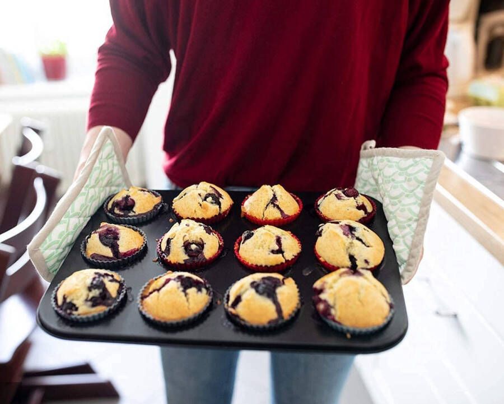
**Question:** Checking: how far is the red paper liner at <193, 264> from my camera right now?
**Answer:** About 0.760 metres.

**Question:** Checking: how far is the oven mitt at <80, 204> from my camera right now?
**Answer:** About 0.786 metres.

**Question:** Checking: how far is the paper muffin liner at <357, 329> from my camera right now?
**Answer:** About 0.666 metres.

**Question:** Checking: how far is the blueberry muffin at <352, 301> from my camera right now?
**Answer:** About 0.677 metres.

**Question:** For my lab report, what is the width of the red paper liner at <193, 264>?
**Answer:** My estimate is 0.067 metres.

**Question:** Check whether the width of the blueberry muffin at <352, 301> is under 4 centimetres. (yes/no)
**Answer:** No.

